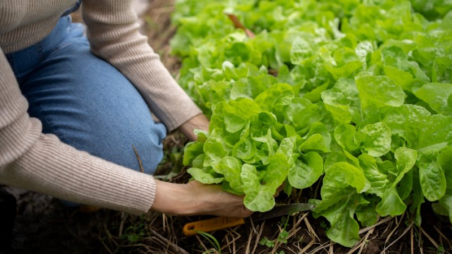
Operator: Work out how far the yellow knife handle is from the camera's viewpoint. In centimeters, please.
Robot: 115.9
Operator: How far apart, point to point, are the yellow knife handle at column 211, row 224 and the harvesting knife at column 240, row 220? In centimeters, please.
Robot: 5.5
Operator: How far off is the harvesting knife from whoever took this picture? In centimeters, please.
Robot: 115.0
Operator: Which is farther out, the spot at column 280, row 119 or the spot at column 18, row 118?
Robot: spot at column 280, row 119
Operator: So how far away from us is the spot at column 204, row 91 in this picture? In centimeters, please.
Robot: 132.5
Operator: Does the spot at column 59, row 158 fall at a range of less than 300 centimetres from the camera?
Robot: yes
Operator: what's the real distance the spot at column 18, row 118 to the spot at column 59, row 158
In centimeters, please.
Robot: 9.1
